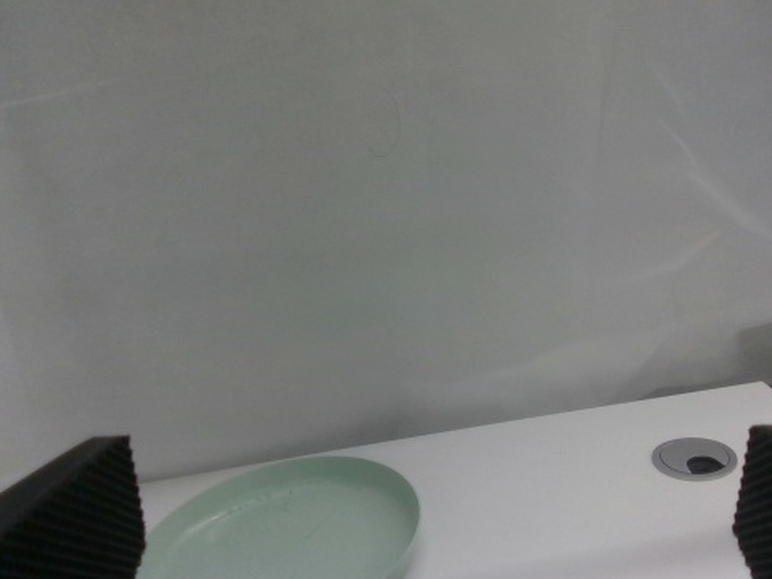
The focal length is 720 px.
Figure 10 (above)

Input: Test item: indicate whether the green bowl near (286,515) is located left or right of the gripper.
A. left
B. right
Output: A
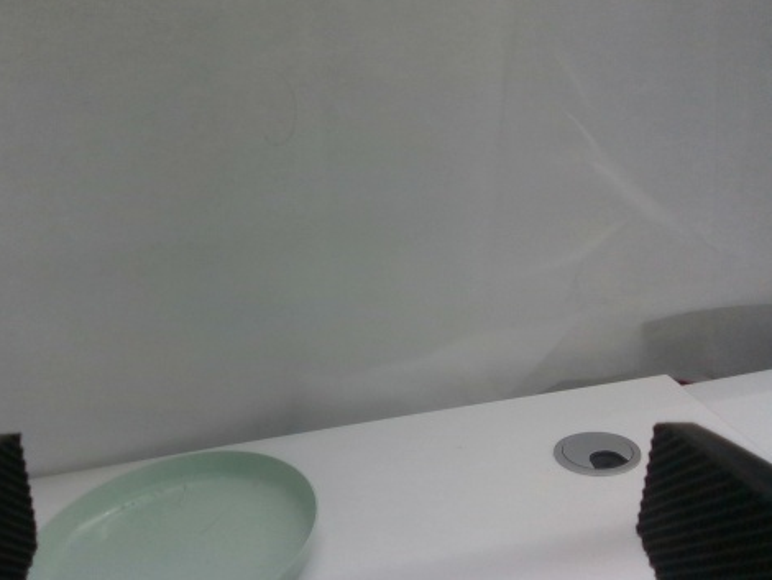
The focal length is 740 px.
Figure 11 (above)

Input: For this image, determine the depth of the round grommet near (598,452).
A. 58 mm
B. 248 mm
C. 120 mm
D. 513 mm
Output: D
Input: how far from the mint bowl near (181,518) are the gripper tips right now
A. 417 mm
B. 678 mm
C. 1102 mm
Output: A
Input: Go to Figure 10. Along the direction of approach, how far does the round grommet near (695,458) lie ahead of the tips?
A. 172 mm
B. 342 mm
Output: B
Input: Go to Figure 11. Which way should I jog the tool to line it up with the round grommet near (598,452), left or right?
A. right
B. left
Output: A
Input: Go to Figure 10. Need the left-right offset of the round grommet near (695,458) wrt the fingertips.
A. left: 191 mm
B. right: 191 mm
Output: B
